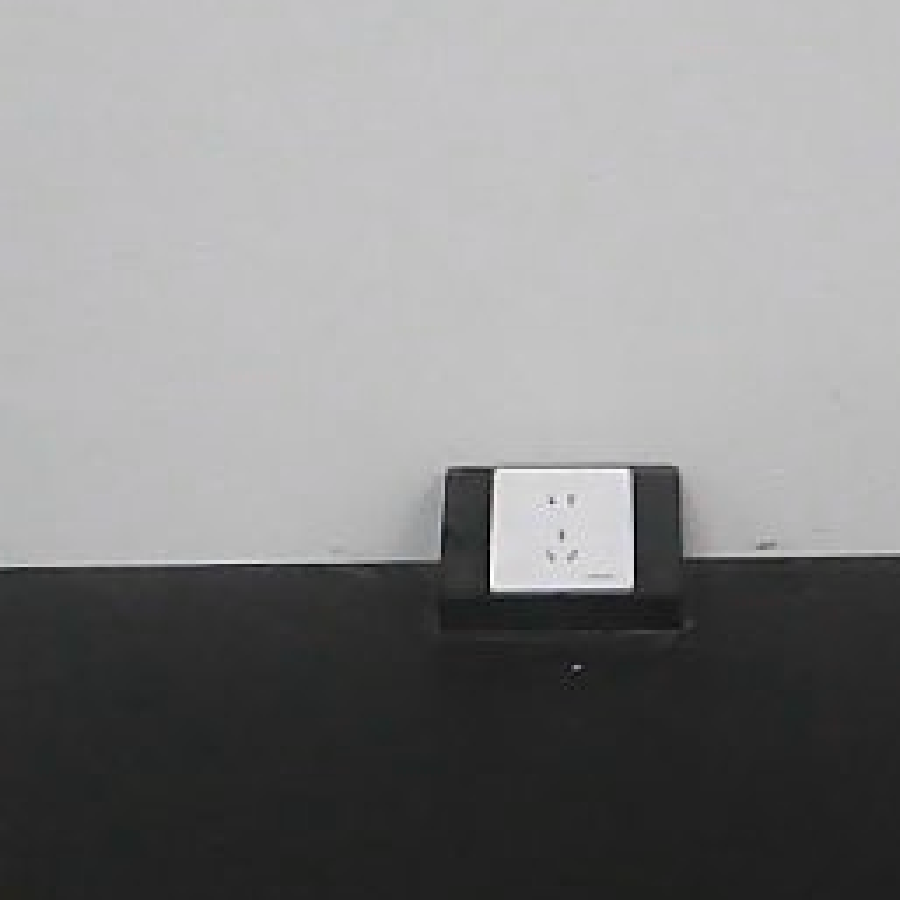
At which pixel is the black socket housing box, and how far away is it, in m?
(572, 548), 1.036 m
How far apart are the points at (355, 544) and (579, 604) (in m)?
0.169
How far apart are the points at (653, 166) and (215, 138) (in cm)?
25.1
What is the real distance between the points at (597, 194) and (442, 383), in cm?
15.3
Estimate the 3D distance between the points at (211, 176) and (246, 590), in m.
0.256
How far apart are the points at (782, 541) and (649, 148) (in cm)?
26.8
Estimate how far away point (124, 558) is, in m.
1.094
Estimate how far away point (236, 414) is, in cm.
105.8
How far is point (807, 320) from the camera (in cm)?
104.8
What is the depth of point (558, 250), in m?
1.028
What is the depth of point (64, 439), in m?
1.066
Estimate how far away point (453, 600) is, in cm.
102.9
